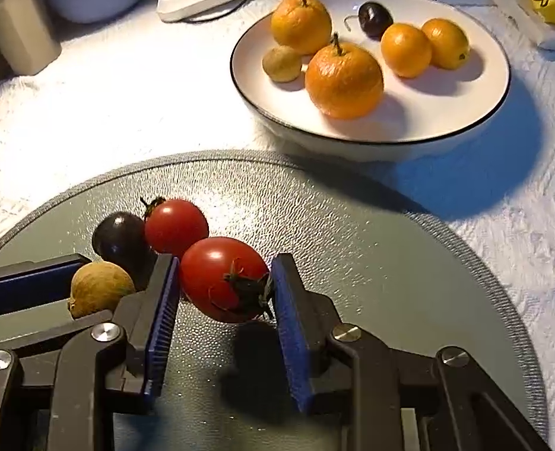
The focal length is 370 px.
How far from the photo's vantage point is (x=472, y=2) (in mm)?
263

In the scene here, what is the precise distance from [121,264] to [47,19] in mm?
326

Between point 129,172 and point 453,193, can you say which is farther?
point 129,172

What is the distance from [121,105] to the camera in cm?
24.8

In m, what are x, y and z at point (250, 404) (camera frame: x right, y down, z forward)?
(-0.008, 0.068, 0.127)

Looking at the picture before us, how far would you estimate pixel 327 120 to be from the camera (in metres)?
0.200

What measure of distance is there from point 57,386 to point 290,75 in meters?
0.210

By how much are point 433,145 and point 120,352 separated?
14.5cm

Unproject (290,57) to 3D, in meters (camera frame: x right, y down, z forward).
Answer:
(0.010, -0.103, 0.211)

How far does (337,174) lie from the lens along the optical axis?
0.602ft

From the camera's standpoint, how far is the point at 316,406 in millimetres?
76

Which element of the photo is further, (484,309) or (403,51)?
(403,51)

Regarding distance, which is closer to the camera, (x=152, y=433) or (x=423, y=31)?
(x=152, y=433)

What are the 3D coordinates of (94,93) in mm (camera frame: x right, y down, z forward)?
(-152, -108, 264)

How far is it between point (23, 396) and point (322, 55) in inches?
7.61

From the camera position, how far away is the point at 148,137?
0.223 metres

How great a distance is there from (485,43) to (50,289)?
0.913 feet

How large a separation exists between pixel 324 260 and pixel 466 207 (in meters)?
0.075

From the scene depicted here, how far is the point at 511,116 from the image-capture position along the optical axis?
0.614 ft

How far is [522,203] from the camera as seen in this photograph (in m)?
0.156

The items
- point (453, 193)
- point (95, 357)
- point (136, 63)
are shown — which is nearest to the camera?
point (95, 357)

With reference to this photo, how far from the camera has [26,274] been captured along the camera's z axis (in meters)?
0.111

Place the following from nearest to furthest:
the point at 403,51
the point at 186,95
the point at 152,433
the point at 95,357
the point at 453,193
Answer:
the point at 95,357
the point at 152,433
the point at 453,193
the point at 403,51
the point at 186,95
